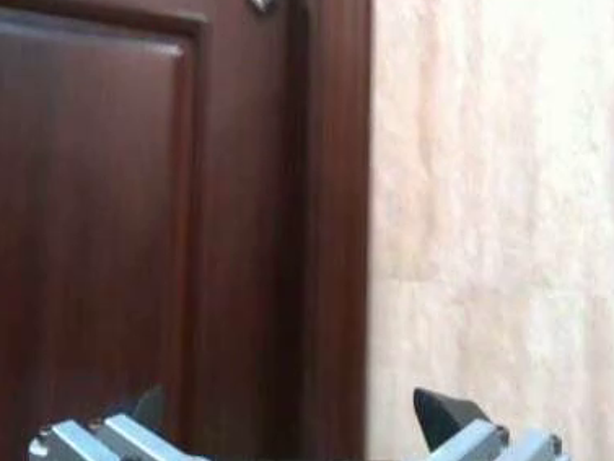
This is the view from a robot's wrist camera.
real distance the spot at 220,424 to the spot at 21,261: 29 cm
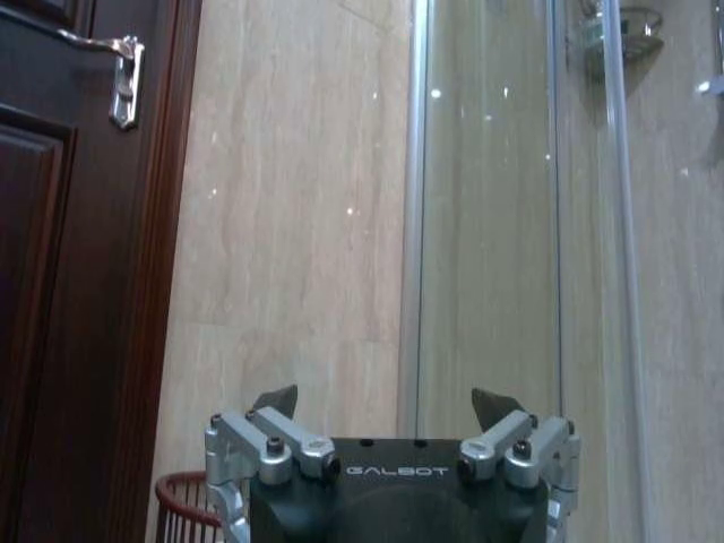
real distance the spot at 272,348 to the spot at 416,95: 59 cm
